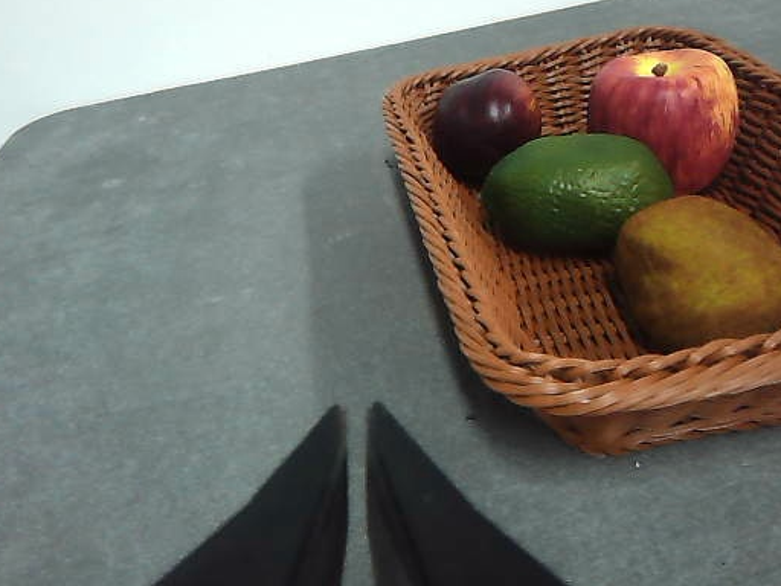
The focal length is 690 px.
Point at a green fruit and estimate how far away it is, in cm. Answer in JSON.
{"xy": [575, 189], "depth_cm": 30.7}
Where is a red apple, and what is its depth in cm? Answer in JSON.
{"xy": [667, 106], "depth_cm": 32.6}
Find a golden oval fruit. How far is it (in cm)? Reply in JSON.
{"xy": [705, 272], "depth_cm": 24.6}
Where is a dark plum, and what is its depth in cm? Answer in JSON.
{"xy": [484, 121], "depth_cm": 37.9}
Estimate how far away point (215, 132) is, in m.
0.592
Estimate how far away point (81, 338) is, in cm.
36.8
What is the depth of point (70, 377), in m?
0.342
